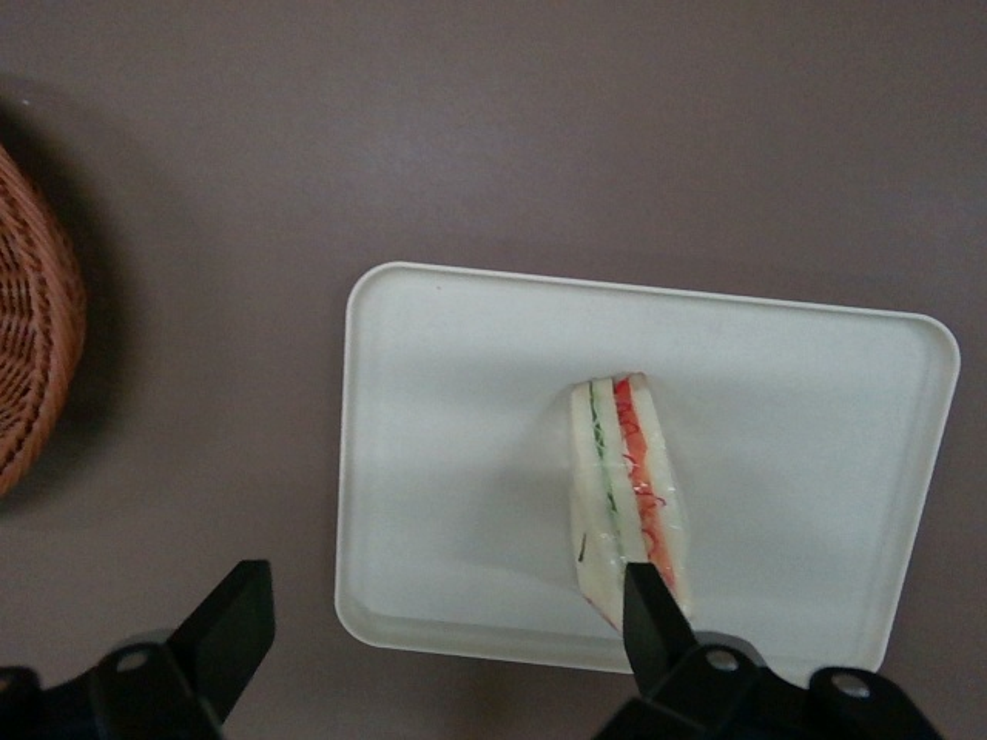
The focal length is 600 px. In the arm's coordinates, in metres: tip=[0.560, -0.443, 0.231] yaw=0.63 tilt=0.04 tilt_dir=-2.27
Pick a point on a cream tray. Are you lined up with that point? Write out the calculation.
Cream tray: at (448, 401)
Where the gripper would land: (491, 396)
Error right in the image: about -0.028 m
Error up in the image: about -0.003 m
Image right, in the arm's axes = (cos(yaw), sin(yaw)) = (cos(0.63), sin(0.63)) = (0.808, 0.589)
Image up, in the arm's axes = (-sin(yaw), cos(yaw)) = (-0.589, 0.808)
Move = error right * image right + error up * image up = -0.028 * (0.808, 0.589) + (-0.003) * (-0.589, 0.808) = (-0.021, -0.019) m
New position = tip + move = (0.560, -0.443) + (-0.021, -0.019) = (0.539, -0.462) m
Length of the move = sqrt((-0.021)^2 + (-0.019)^2) = 0.028 m
Lined up (within 0.02 m)? 0.028 >= 0.02, so no
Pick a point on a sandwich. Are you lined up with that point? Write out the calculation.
Sandwich: at (625, 494)
Where the gripper would land: (491, 396)
Error right in the image: about 0.077 m
Error up in the image: about -0.044 m
Image right, in the arm's axes = (cos(yaw), sin(yaw)) = (cos(0.63), sin(0.63)) = (0.808, 0.589)
Image up, in the arm's axes = (-sin(yaw), cos(yaw)) = (-0.589, 0.808)
Move = error right * image right + error up * image up = 0.077 * (0.808, 0.589) + (-0.044) * (-0.589, 0.808) = (0.088, 0.010) m
New position = tip + move = (0.560, -0.443) + (0.088, 0.010) = (0.648, -0.433) m
Length of the move = sqrt(0.088^2 + 0.010^2) = 0.089 m
Lined up (within 0.02 m)? 0.089 >= 0.02, so no
